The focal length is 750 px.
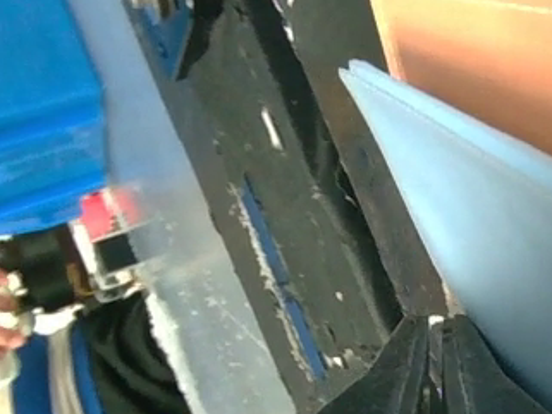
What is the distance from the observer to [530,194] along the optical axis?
93 mm

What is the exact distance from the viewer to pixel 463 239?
0.12 metres

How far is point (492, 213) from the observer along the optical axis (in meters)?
0.10

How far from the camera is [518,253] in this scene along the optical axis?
4.02 inches

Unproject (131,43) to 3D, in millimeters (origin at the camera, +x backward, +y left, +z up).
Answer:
(-361, 62, 74)

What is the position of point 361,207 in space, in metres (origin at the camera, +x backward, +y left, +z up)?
(-0.200, -0.023, 0.000)

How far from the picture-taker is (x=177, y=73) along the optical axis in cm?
27.7

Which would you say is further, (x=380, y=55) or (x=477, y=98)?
(x=380, y=55)

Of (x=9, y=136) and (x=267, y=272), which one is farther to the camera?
(x=9, y=136)

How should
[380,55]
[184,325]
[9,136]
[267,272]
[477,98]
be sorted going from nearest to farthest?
[477,98] → [380,55] → [267,272] → [9,136] → [184,325]

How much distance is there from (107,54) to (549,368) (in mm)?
363

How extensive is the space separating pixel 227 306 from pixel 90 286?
1.957 ft

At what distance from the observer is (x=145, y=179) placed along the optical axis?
478 millimetres

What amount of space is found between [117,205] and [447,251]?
1.869 ft

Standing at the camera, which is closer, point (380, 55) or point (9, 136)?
point (380, 55)

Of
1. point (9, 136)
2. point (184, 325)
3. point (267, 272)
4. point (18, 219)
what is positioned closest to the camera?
point (267, 272)

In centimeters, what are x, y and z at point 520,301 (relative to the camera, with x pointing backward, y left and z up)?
(-10.7, -3.6, -1.4)

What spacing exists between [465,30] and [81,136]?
0.46 meters

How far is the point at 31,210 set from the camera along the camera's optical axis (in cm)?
63.1

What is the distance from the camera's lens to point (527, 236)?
0.320 feet

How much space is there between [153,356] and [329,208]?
0.82m

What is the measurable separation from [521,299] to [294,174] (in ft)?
0.41

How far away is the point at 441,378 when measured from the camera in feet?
0.36
